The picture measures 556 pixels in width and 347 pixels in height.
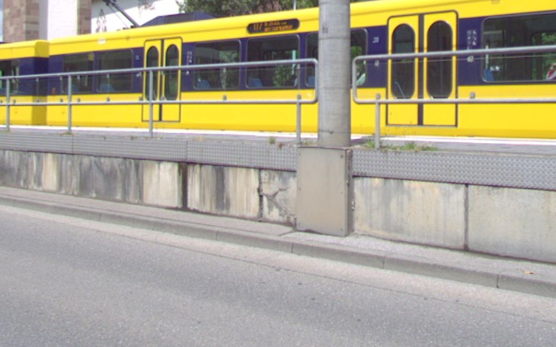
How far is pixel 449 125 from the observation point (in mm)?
11713

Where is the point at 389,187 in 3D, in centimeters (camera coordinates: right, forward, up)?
(106, 627, -12)

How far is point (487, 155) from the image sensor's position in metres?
5.65

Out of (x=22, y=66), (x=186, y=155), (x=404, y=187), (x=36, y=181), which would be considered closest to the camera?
(x=404, y=187)

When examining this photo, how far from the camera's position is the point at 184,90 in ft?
52.8

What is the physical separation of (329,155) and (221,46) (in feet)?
40.1

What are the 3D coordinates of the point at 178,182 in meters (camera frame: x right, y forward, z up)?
(-1.22, 8.22, -0.09)

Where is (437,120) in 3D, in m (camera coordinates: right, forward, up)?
(2.87, 11.86, 0.92)

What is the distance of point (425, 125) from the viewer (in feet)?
39.4

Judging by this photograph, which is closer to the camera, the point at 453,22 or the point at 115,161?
the point at 115,161

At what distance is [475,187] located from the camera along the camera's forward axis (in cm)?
574

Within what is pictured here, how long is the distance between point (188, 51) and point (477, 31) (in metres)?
7.36

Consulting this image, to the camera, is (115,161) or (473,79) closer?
(115,161)

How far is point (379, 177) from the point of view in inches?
250

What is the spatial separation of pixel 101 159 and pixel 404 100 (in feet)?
15.1

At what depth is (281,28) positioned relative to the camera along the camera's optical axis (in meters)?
14.1

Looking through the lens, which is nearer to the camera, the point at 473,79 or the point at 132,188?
the point at 132,188

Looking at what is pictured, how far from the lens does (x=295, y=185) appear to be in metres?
6.99

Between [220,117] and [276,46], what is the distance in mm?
3013

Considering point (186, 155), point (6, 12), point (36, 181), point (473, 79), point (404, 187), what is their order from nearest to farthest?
point (404, 187) → point (186, 155) → point (36, 181) → point (473, 79) → point (6, 12)

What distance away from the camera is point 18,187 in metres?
10.5

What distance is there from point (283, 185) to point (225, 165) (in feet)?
2.84

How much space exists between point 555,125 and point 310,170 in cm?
565
